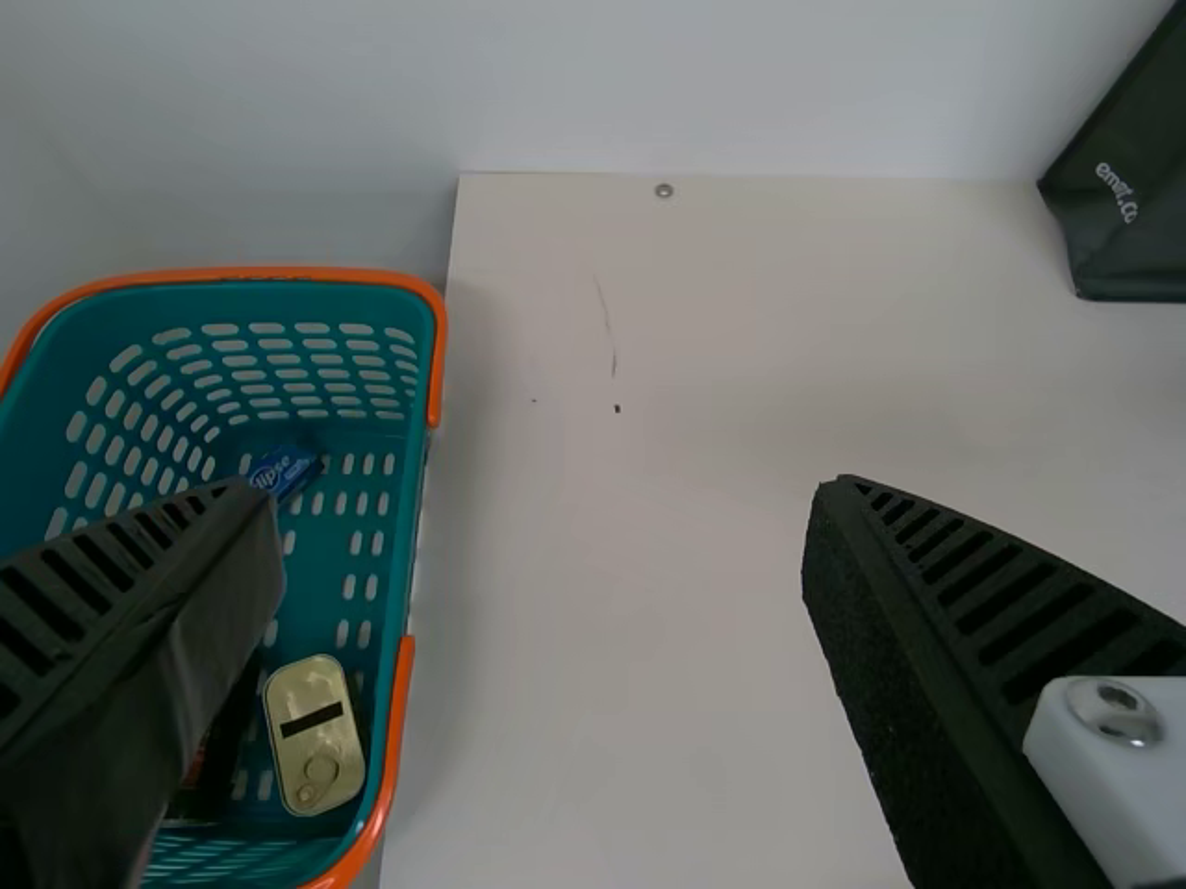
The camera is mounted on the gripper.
How long is the gold tin in actual size? Give it in inches. Reply in plain English.
Answer: Best guess, 4.0 in.
Width across the gold tin, please. Give it in inches. Reply in plain English.
Answer: About 2.3 in.
Depth estimate for the gold tin, please. Give it in inches. Reply in plain English.
Answer: Close to 19.2 in.
